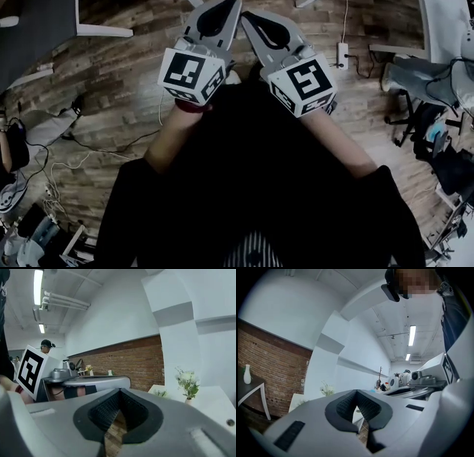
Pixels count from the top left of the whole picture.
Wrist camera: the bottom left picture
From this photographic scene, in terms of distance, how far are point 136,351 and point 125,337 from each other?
306mm

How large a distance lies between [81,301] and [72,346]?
6.870 feet

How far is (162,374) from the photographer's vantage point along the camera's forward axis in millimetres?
987

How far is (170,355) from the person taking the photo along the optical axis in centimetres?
71.1

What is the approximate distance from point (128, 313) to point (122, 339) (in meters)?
0.453

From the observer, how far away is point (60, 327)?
10.500 feet

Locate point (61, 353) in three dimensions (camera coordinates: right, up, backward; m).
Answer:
(-3.712, 0.516, -4.196)

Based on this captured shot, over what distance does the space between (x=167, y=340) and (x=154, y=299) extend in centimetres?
47.0

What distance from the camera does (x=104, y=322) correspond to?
1383mm

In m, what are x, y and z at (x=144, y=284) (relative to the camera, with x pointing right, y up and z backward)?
(0.312, 0.918, -0.546)

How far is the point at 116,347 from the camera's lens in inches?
58.58

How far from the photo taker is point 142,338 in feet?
3.563

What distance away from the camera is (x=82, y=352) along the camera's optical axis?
95.64 inches

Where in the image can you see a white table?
(217, 411)

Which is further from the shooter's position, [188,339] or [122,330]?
[122,330]

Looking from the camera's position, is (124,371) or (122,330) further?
(124,371)

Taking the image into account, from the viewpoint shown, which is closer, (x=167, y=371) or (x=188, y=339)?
(x=188, y=339)

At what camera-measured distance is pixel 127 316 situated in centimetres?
101.5
